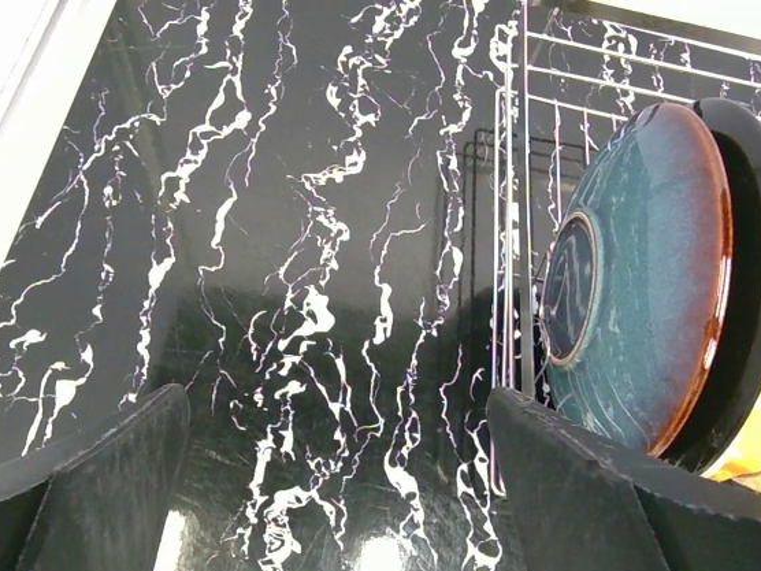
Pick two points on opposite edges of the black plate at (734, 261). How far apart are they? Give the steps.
True size ≈ 16.0 cm
Opposite edges: (717, 457), (748, 109)
Apparent size = sqrt((748 - 717)^2 + (457 - 109)^2) = 349 px
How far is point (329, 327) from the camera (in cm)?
41.6
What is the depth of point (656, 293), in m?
0.238
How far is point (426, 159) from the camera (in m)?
0.485
